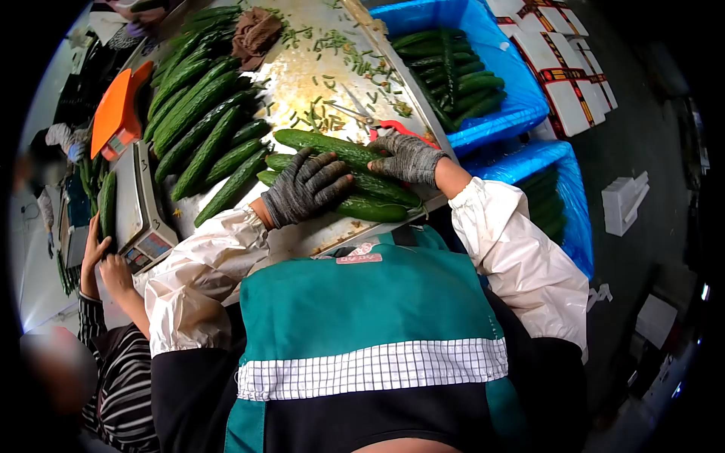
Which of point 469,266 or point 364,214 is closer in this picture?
point 469,266

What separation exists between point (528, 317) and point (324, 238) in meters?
0.36

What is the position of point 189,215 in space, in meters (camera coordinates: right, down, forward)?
(-0.420, -0.030, 0.450)

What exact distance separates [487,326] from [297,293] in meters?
0.17

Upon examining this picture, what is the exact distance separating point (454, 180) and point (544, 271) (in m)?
0.17

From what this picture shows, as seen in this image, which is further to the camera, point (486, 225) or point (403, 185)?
point (403, 185)

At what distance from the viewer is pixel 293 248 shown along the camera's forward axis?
44.2 centimetres

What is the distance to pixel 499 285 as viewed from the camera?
0.26 meters

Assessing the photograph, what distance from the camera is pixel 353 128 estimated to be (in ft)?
1.30

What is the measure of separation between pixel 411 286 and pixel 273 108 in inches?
16.60

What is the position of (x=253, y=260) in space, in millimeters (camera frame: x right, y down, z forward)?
(-153, 45, 300)

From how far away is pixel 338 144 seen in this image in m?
0.35

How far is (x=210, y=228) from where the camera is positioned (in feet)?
0.89

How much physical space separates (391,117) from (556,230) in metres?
0.61

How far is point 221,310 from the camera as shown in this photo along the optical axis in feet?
0.87

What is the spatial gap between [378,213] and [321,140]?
0.495 ft

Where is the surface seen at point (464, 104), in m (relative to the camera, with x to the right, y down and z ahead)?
(0.288, -0.348, 0.540)

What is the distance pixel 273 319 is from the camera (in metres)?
0.17

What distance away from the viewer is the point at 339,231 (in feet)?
1.42

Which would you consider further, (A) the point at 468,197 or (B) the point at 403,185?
(B) the point at 403,185

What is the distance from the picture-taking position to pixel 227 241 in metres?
0.29
